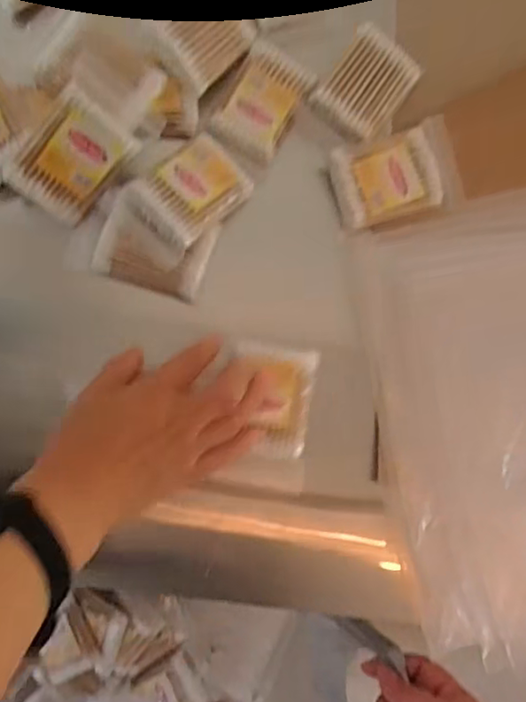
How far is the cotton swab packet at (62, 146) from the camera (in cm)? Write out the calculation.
Endpoints: (105, 110), (32, 203)
Actual span ≈ 7.7 cm
Span in pixels = √((105 - 32)² + (203 - 110)²) = 118 px
Focal length ≈ 600 px
Depth = focal length × actual span / span in pixels = 600 × 7.7 / 118 = 39.2 cm
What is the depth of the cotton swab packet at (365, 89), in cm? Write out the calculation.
Endpoints: (396, 42), (334, 128)
Actual span ≈ 7.6 cm
Span in pixels = √((396 - 334)² + (128 - 42)²) = 106 px
Depth = focal length × actual span / span in pixels = 600 × 7.6 / 106 = 43.0 cm
